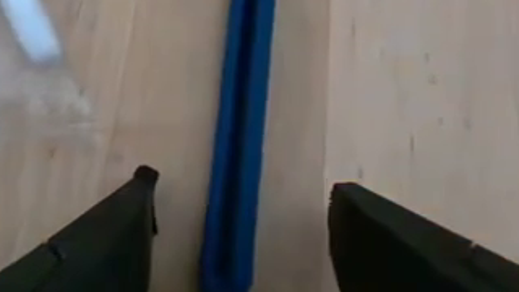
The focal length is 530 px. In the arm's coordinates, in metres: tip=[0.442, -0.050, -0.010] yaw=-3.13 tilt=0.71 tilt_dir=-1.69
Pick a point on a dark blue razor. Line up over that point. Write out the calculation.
Dark blue razor: pixel (244, 93)
Spot straight below the gripper: (236, 199)
Gap right in the image ≈ -0.002 m
Gap up in the image ≈ 0.017 m
Image right, in the arm's axes = (cos(yaw), sin(yaw)) = (cos(-3.13), sin(-3.13)) = (-1.000, -0.012)
Image up, in the arm's axes = (-sin(yaw), cos(yaw)) = (0.012, -1.000)
Move = gap right · image right + gap up · image up = -0.002 · (-1.000, -0.012) + 0.017 · (0.012, -1.000) = (0.002, -0.017) m
New position = tip + move = (0.442, -0.050) + (0.002, -0.017) = (0.444, -0.067) m
Distance to move = √(0.002² + (-0.017)²) = 0.017 m
Already lined up (within 0.02 m)? 0.017 < 0.02, so yes
